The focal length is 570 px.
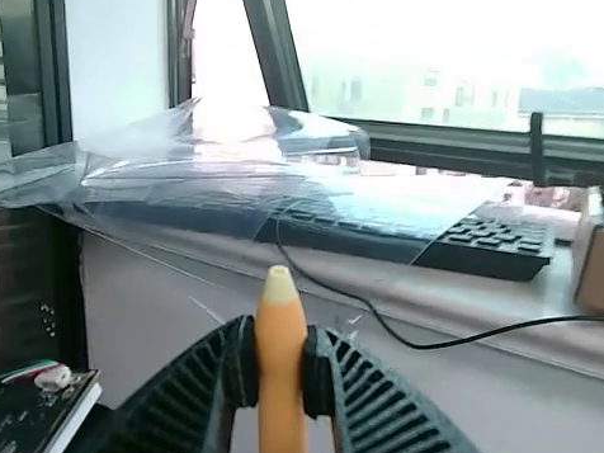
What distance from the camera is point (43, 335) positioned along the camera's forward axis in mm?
730

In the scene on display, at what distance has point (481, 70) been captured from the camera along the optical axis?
675 millimetres

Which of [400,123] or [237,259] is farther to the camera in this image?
[400,123]

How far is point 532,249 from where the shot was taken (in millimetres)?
403

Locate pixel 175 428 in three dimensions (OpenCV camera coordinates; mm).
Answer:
(-21, 34, 96)

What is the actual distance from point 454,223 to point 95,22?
1.657ft

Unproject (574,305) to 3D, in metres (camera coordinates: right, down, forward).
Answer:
(0.175, 0.051, 0.369)

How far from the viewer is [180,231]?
54.3 cm

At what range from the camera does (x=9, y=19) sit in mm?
642

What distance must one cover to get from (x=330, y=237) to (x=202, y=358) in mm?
355

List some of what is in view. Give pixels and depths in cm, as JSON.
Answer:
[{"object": "orange pen", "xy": [281, 401], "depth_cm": 13.0}]

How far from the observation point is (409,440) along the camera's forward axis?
0.092 m

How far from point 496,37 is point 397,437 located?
0.652 metres

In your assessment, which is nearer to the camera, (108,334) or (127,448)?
(127,448)

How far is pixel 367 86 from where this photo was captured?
74.9 cm

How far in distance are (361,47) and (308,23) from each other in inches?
3.28

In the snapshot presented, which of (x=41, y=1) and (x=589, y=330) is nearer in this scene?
(x=589, y=330)

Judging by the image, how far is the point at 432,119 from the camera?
71.8 centimetres
